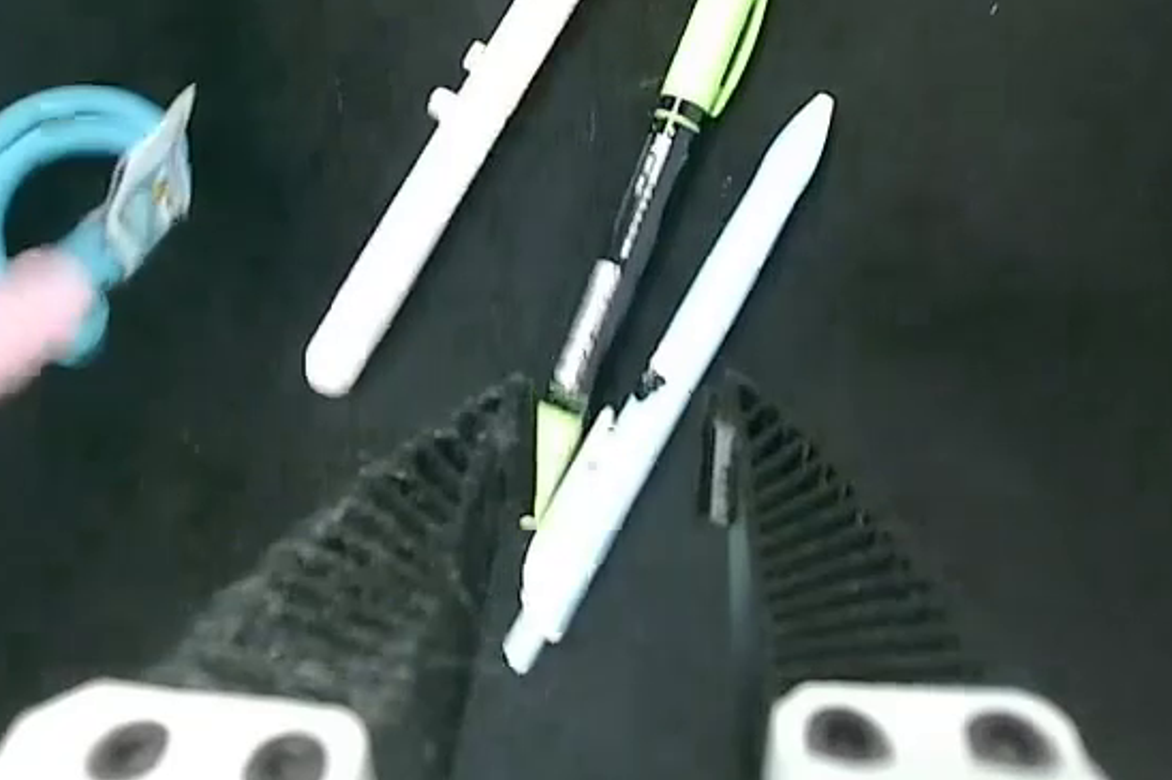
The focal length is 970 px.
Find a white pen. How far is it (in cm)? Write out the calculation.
Location: (619, 451)
Edges: (507, 661), (811, 101)
Span in pixels = sqrt((811 - 507)^2 + (661 - 101)^2) = 637 px
Physical span: about 14.6 cm
Distance = focal length * physical span / span in pixels = 970 * 14.6 / 637 = 22.2 cm
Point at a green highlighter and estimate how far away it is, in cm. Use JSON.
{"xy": [704, 71], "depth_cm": 21.6}
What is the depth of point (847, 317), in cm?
22.9
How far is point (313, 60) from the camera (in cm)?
22.1
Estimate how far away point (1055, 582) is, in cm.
23.4
